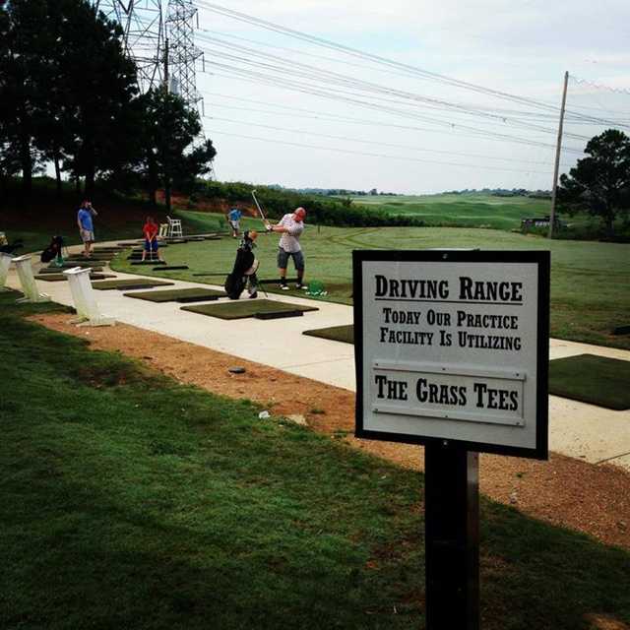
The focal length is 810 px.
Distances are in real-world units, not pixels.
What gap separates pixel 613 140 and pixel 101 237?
2305cm

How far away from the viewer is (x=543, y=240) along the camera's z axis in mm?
37500

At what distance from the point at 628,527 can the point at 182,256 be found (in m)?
24.5

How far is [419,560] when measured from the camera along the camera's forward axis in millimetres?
3635

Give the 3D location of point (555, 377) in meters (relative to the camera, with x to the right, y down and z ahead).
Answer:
(2.32, 0.60, 7.78)

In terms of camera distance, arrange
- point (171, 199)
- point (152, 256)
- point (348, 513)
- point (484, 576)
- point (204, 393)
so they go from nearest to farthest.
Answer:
point (484, 576) → point (348, 513) → point (204, 393) → point (152, 256) → point (171, 199)

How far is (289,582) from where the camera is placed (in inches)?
132

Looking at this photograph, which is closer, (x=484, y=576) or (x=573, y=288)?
(x=484, y=576)

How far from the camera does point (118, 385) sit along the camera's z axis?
733 cm

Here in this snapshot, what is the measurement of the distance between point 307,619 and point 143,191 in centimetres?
5250

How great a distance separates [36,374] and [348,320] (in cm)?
536

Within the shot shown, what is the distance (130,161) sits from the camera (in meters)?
46.9

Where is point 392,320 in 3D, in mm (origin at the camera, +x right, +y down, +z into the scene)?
(234, 16, 2447)

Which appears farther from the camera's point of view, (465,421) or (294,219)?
(294,219)

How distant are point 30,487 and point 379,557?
6.26ft

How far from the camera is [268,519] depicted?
405cm

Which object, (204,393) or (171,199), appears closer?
(204,393)

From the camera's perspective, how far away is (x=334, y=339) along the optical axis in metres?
10.0

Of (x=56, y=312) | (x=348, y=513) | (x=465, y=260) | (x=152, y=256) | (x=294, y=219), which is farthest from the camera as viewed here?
(x=152, y=256)

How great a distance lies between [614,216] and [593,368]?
2378 cm

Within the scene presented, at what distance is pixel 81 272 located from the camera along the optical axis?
11.0 m

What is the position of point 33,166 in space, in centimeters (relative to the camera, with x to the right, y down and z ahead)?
(-1593, -840, 4578)

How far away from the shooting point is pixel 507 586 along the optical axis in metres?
3.38
